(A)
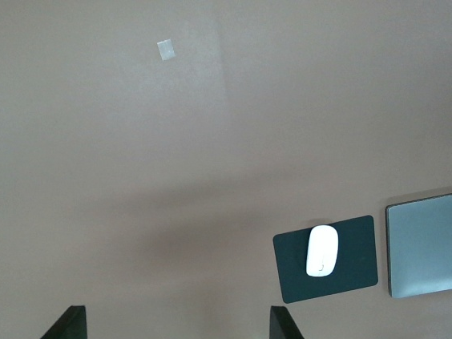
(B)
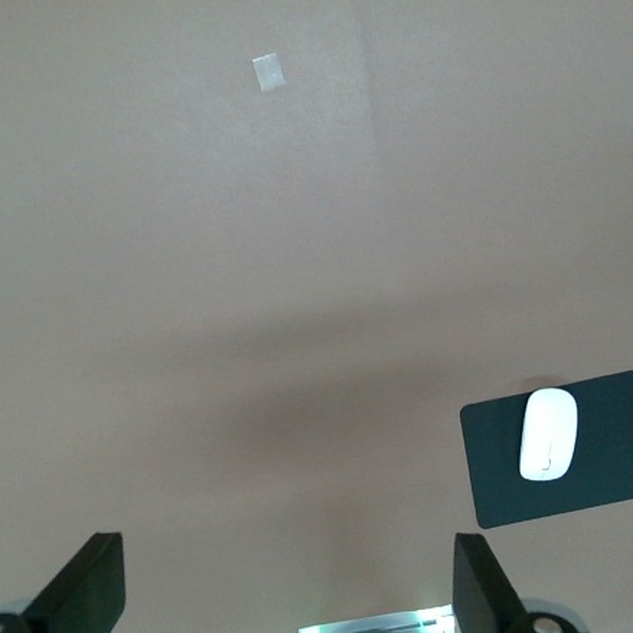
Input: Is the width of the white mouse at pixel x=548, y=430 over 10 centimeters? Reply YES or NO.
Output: NO
